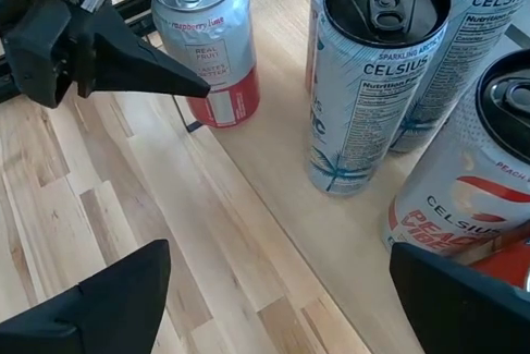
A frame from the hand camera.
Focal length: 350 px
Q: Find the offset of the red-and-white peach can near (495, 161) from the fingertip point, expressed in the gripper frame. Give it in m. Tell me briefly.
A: Move the gripper 0.077 meters to the right, 0.022 meters up and 0.029 meters forward.
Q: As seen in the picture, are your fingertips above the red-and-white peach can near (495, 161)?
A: No.
